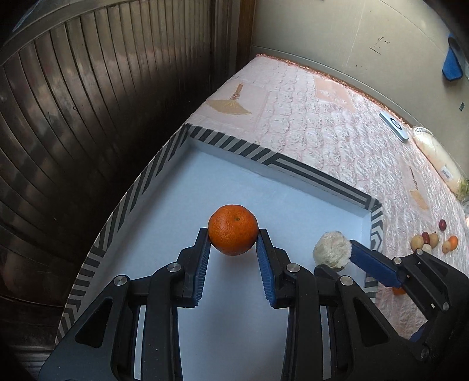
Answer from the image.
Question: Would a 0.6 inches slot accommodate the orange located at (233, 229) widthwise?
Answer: No

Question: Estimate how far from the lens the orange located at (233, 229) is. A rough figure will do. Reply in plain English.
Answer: Somewhere near 4 inches.

